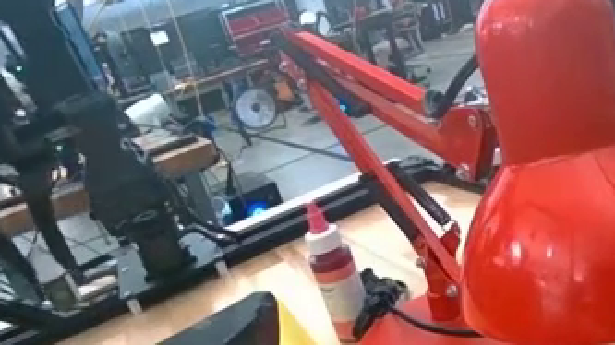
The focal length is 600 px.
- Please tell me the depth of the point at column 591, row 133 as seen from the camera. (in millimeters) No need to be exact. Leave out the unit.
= 214
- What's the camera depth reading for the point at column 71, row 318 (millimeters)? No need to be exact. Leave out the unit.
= 750
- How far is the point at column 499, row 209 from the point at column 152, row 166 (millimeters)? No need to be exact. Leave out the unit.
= 542
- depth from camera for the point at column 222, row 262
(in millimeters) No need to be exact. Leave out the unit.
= 764
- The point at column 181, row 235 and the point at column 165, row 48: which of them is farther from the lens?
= point at column 165, row 48
